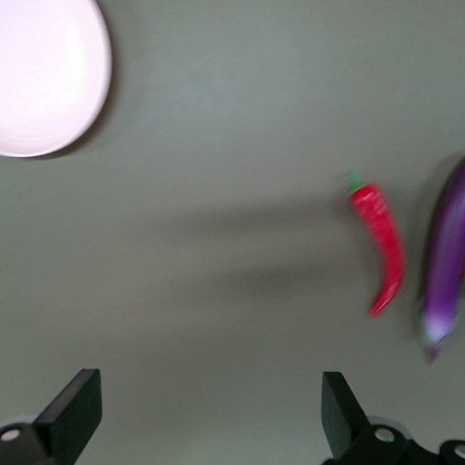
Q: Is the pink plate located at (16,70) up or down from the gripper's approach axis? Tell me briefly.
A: The gripper should go up.
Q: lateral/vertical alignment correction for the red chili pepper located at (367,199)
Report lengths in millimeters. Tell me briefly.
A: Shift 149mm right and 81mm up.
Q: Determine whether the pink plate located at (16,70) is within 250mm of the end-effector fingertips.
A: Nope
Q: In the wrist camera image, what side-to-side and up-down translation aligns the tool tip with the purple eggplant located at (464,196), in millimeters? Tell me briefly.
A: 241mm right and 84mm up, roughly.
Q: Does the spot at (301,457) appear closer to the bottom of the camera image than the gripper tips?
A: Yep.
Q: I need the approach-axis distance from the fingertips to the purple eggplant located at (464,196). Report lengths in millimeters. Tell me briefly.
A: 223mm along the approach axis.
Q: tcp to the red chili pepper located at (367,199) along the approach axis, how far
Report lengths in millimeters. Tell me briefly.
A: Around 240mm forward.
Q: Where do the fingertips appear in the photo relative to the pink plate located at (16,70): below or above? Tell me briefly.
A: In the photo, the fingertips are below the pink plate located at (16,70).
